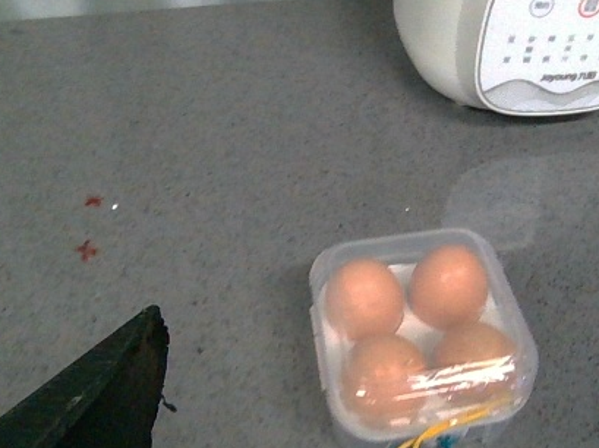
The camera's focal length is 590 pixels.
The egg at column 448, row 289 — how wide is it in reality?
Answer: Around 4.0cm.
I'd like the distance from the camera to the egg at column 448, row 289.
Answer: Around 30.0cm.
